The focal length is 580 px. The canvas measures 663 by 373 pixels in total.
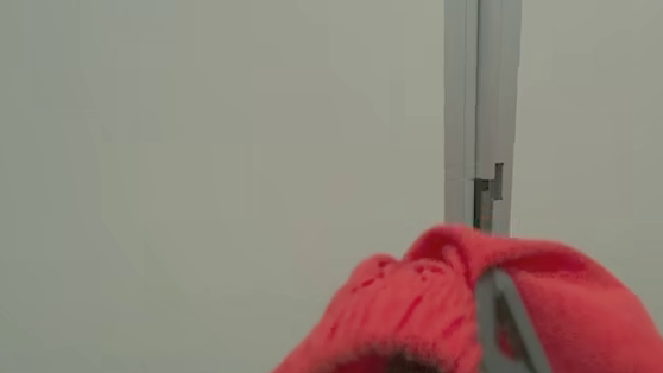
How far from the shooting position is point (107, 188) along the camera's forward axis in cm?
47.8

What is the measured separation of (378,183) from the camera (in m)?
0.50

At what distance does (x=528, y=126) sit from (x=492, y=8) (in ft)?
0.34

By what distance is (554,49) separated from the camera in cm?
49.1

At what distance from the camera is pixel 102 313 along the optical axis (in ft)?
1.64

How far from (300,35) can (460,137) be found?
151 millimetres

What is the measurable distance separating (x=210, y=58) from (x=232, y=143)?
0.06m

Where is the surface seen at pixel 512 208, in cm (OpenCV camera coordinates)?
(16.7, 1.8, 52.5)

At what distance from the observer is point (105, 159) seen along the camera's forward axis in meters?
0.47

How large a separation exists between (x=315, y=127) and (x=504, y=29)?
17.6 centimetres

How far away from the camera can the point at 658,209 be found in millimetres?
547

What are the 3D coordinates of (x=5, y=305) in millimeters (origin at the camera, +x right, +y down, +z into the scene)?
(-235, 90, 491)

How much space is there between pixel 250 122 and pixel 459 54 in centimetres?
17.4

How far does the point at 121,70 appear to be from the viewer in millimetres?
459

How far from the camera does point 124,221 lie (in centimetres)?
48.4

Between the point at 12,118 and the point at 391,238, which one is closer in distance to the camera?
the point at 12,118

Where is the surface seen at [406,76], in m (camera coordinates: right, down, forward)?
(0.062, -0.089, 0.482)

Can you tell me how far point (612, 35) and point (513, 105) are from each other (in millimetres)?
111

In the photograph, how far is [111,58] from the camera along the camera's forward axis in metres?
0.46
